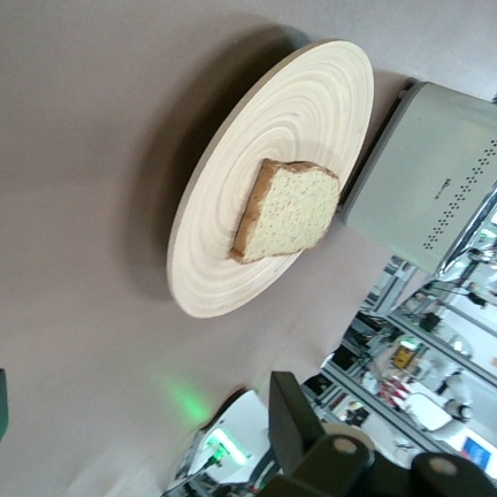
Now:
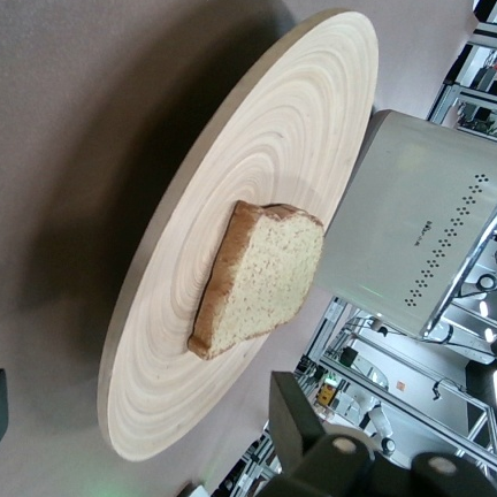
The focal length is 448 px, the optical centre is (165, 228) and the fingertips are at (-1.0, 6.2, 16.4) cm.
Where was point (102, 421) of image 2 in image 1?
[169, 280]
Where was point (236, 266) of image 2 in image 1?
[262, 202]
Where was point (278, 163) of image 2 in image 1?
[298, 133]
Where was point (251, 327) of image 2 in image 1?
[277, 247]
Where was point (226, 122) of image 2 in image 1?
[244, 106]
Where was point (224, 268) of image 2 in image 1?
[255, 203]
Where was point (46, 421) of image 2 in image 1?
[139, 286]
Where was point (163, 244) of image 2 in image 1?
[207, 183]
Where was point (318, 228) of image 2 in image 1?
[333, 180]
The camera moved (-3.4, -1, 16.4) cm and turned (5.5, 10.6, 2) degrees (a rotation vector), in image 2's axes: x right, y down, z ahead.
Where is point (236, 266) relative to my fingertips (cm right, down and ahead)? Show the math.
Match in image 1: (262, 202)
Lens distortion: small
Corrected for the turn = (262, 202) rotated by (-5.5, -10.6, -2) degrees = (177, 243)
Shift in x = 177 − 236 = -59 px
Pixels from centre = 177 − 165 = 12 px
Depth = (focal length × move right − pixels from centre × move ahead) / shift = (448 × (-3.4) − 12 × 16.4) / (-59) = (-1523.2 − 196.8) / (-59) = -1720 / (-59) = 29.2 cm
Right of the camera = (x − centre x) × depth / focal length = (236 − 165) × 29.2 / 448 = 4.6 cm
Down from the camera = (y − centre y) × depth / focal length = (266 − 228) × 29.2 / 448 = 2.5 cm
From the fingertips = (right, down, depth) − fingertips = (4.6, 2.5, 29.2) − (-1.0, 6.2, 16.4) = (5.6, -3.7, 12.8) cm
Between the fingers? no
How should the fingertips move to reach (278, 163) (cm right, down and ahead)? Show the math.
Match in image 1: (298, 133)
Lens distortion: small
Corrected for the turn = (298, 133) rotated by (-5.5, -10.6, -2) degrees = (208, 177)
Shift in x = 208 − 278 = -70 px
Pixels from centre = 208 − 165 = 43 px
Depth = (focal length × move right − pixels from centre × move ahead) / shift = (448 × (-3.4) − 43 × 16.4) / (-70) = (-1523.2 − 705.2) / (-70) = -2228.4 / (-70) = 31.8 cm
Right of the camera = (x − centre x) × depth / focal length = (278 − 165) × 31.8 / 448 = 8.0 cm
Down from the camera = (y − centre y) × depth / focal length = (163 − 228) × 31.8 / 448 = -4.6 cm
From the fingertips = (right, down, depth) − fingertips = (8.0, -4.6, 31.8) − (-1.0, 6.2, 16.4) = (9.0, -10.8, 15.4) cm
Between the fingers? no
